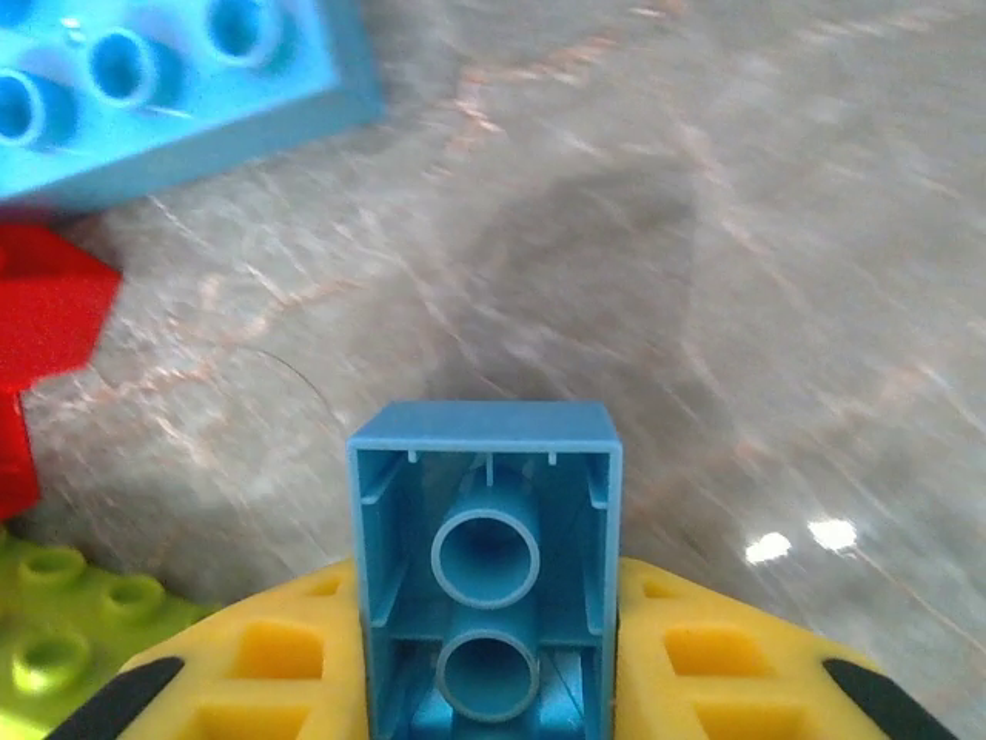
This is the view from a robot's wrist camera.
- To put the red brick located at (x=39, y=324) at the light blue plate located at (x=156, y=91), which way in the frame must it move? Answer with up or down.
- up
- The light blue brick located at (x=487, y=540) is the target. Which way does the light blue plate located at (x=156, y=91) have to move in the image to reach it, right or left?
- right
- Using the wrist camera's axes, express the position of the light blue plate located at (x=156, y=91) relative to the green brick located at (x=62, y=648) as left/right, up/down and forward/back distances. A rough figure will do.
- right 0.02 m, up 0.08 m and back 0.02 m
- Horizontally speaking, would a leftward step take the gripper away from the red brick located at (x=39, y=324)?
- no
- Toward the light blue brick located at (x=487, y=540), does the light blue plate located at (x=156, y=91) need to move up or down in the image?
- down
